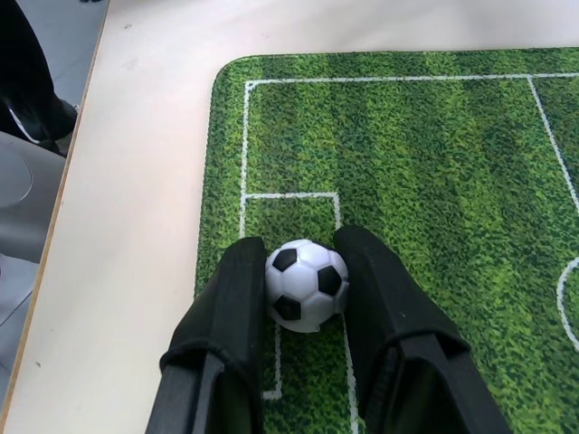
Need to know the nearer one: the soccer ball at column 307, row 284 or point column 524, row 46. The soccer ball at column 307, row 284
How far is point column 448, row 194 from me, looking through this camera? 0.11 m
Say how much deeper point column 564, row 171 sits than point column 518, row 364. 0.02 m
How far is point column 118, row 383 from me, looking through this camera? 0.10 m
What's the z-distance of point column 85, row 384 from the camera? 0.10 m
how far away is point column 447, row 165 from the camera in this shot 0.11 m
